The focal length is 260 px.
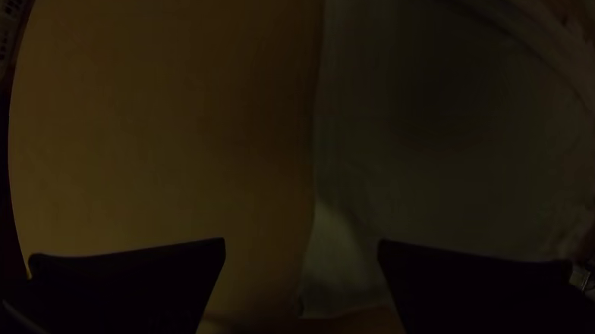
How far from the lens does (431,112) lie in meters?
0.19

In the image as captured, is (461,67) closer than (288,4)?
No

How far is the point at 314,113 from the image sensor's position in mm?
180

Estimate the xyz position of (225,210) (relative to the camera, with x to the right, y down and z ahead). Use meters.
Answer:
(-0.051, 0.030, 0.179)

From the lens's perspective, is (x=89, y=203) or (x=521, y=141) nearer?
(x=89, y=203)

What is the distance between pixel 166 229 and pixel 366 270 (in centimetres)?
16.1

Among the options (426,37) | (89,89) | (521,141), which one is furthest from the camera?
(521,141)

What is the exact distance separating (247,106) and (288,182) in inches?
2.36

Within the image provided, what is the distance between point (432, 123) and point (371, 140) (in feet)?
0.20

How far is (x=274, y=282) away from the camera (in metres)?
0.19

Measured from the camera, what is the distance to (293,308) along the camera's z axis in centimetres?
19.4

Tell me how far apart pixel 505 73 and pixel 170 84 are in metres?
0.32

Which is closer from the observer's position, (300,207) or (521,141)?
(300,207)

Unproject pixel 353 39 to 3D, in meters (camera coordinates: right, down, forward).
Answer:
(0.041, -0.096, 0.177)

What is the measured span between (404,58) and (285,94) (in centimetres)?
10.0

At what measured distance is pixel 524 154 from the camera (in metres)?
0.21

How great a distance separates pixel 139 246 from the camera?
17.2 cm

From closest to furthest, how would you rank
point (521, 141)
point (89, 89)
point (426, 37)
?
point (89, 89) → point (426, 37) → point (521, 141)

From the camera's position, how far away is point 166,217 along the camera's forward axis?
0.17 m

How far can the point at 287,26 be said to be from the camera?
170mm

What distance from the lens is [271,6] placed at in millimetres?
167

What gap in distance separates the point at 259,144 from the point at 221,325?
0.16m

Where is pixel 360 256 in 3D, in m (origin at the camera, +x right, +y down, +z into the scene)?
(0.049, 0.071, 0.195)
